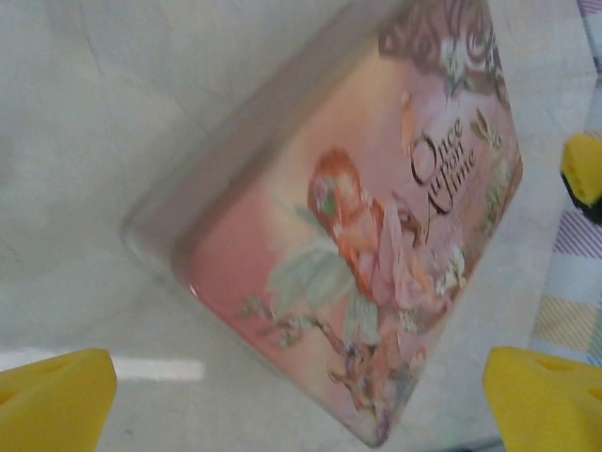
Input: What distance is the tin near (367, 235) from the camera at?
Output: About 17.9 cm.
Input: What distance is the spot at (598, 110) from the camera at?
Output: About 75.4 cm.
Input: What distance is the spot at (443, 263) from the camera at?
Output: About 23.4 cm.
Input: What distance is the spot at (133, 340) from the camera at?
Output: About 19.7 cm.
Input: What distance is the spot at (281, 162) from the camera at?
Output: About 14.4 cm.
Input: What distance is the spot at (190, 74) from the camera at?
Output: About 19.8 cm.
